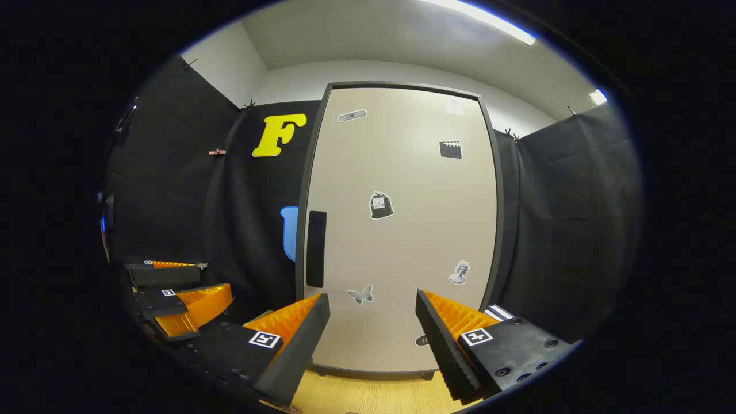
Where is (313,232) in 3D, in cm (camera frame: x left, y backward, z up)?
(9.9, -31.5, -4.1)

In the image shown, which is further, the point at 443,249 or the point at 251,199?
the point at 251,199

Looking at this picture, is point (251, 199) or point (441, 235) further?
point (251, 199)

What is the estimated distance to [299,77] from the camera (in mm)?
987

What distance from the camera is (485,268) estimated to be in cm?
28.5

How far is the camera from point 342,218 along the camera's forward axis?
31.9cm

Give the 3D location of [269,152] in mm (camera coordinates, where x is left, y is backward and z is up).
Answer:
(531, -836, 357)

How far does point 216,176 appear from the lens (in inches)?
30.55

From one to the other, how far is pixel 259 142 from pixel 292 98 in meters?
0.465

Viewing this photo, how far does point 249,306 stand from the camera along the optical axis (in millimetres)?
736

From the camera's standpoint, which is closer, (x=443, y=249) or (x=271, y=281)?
(x=443, y=249)

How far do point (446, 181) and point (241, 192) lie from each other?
947 mm

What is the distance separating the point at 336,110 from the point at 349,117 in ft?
0.142

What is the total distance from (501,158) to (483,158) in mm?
942

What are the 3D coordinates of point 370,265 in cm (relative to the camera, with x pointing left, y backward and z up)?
(-0.2, -30.8, -10.6)

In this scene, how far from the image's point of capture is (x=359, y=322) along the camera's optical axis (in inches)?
11.85

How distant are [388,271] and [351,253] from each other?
0.075 metres

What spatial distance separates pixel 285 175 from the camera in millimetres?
821

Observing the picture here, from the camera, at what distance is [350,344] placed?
0.298 m

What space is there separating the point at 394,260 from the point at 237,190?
0.925 metres

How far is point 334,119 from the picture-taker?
1.123 ft
